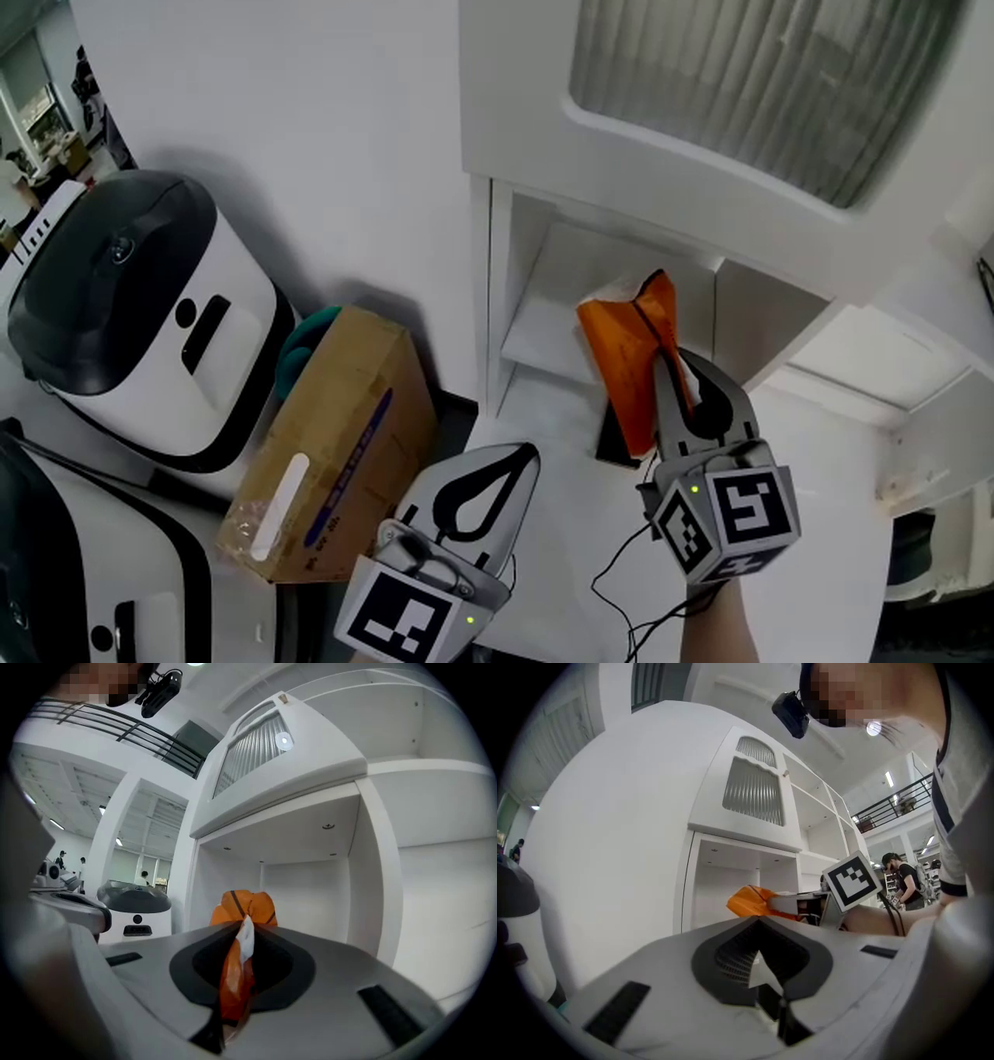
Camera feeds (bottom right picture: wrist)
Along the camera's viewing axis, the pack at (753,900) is 24.3 centimetres out.
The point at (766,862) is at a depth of 36.6 centimetres.
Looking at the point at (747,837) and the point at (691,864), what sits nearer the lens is the point at (691,864).
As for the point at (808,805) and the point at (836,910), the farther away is the point at (808,805).
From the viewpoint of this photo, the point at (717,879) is 42.9 centimetres away.
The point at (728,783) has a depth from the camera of 25.8 centimetres.
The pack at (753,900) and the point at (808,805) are 58.1 centimetres apart.
